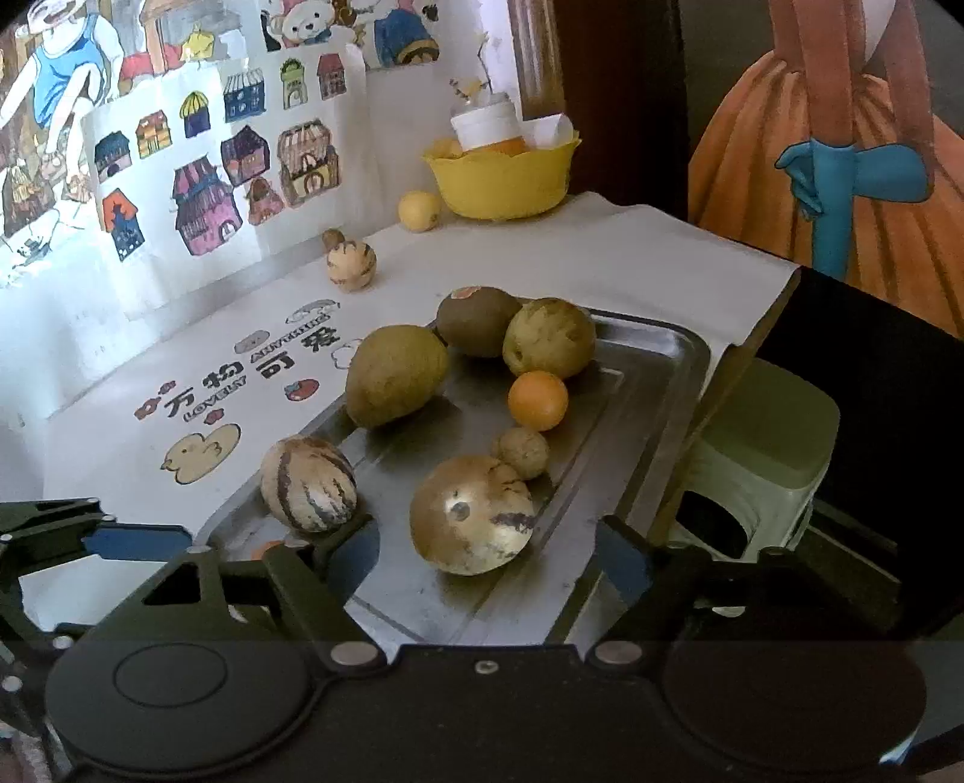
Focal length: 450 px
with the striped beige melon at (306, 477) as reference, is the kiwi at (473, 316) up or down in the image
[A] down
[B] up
B
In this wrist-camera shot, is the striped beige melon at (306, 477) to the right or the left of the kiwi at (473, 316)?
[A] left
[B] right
A
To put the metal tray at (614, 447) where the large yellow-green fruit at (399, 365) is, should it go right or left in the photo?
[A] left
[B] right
A
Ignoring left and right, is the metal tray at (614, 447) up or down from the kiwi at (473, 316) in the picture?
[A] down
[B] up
A
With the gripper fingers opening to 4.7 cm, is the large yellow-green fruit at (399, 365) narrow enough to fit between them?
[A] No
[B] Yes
A
